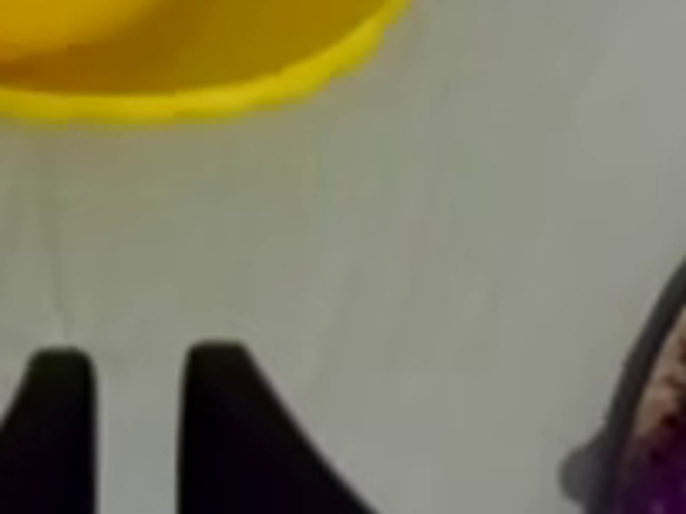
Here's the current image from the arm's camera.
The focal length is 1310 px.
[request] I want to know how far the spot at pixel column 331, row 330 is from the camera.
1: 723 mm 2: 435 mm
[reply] 2
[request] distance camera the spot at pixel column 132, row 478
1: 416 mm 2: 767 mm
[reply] 1
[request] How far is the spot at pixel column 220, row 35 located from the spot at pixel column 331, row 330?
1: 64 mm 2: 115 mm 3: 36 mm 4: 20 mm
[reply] 2
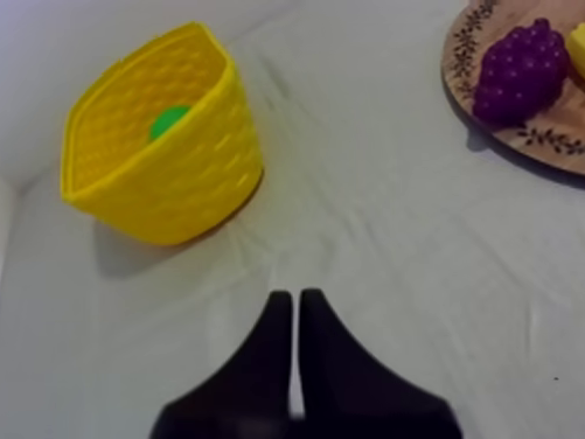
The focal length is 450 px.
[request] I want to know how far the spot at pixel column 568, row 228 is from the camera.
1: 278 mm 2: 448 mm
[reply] 1
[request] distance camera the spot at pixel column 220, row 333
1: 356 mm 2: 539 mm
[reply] 1
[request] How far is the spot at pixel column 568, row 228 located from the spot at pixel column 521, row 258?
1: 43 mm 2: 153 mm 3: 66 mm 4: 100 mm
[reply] 1
